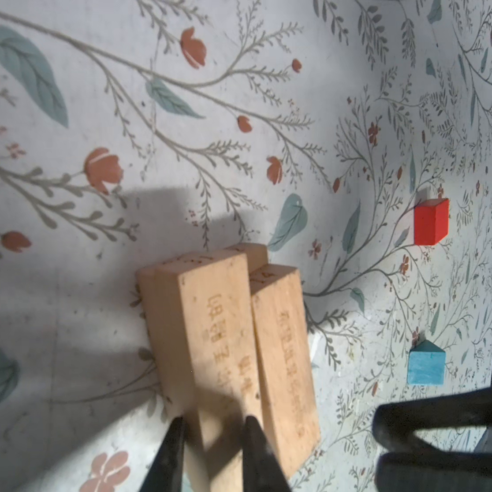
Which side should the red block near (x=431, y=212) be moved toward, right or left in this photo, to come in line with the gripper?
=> left
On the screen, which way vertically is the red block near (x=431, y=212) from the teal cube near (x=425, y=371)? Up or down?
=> up
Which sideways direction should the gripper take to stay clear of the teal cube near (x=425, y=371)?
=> left
